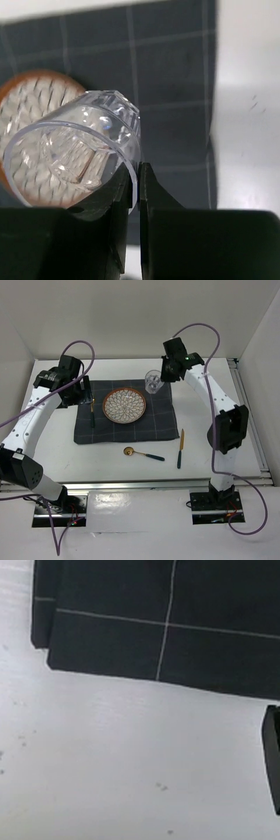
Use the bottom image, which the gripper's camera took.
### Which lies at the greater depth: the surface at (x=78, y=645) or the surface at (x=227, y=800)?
My answer is the surface at (x=227, y=800).

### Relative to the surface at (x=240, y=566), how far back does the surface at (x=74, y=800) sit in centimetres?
Roughly 7.8 cm.

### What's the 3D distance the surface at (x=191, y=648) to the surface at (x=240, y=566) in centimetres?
6.0 cm

